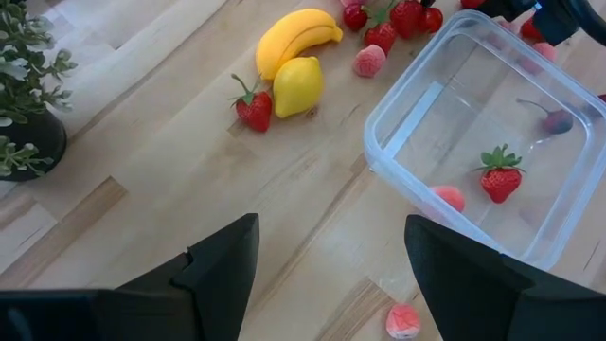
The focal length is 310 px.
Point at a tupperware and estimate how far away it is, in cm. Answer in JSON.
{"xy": [451, 112], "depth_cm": 31.4}
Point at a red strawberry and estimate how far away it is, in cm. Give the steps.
Position in the image: (253, 103)
Endpoints: (235, 104), (271, 100)
Size in the image = √((271 − 235)² + (104 − 100)²) = 36 px
Real size ≈ 3.2 cm
Distance = focal length × real size / size in the image = 310 × 3.2 / 36 = 27.6 cm
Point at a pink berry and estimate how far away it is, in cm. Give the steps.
Position in the image: (371, 57)
Endpoints: (359, 52), (378, 70)
Size in the image = √((378 − 359)² + (70 − 52)²) = 26 px
Real size ≈ 2.6 cm
Distance = focal length × real size / size in the image = 310 × 2.6 / 26 = 31.0 cm
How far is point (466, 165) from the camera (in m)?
0.301
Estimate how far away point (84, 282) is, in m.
0.239
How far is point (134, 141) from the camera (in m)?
0.270
